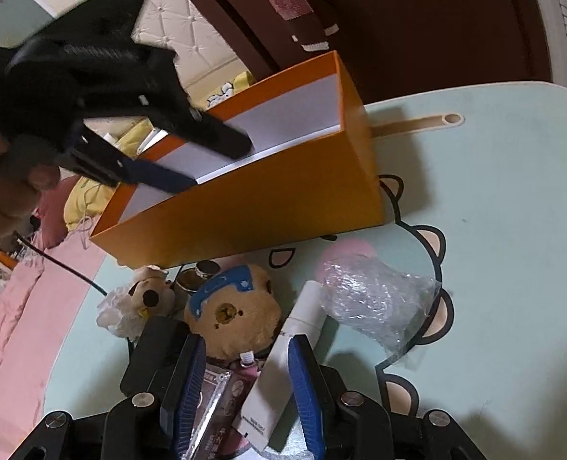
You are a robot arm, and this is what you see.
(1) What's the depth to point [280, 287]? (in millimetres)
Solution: That's 176 mm.
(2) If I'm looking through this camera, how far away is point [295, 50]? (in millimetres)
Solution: I'd estimate 665 mm.
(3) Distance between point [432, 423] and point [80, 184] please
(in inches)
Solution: Somewhere around 49.3 in.
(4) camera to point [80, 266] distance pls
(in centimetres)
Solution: About 71.0 cm.
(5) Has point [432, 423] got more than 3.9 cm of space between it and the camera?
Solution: yes
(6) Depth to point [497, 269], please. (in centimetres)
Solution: Roughly 11.5 cm.
